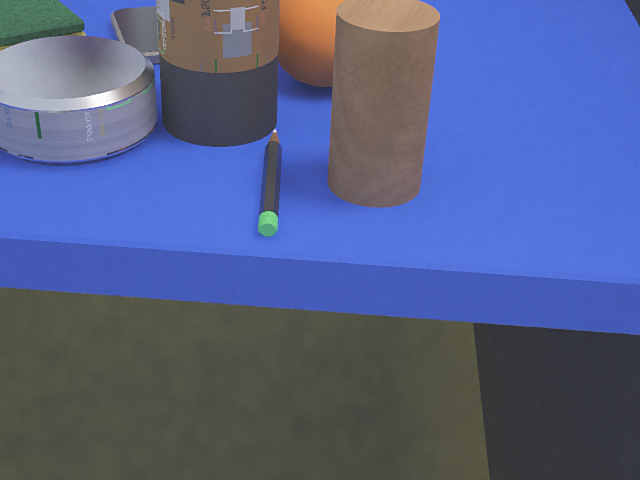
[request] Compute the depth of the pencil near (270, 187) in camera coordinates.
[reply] 43.1cm.
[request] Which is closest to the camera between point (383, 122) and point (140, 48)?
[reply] Point (383, 122).
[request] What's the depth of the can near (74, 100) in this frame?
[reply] 43.7cm.
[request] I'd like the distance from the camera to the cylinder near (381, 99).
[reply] 40.6cm.
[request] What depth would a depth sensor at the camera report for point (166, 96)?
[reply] 47.7cm.
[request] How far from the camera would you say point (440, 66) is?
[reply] 57.4cm.
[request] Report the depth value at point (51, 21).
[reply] 51.4cm.
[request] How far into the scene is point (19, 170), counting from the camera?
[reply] 45.0cm.
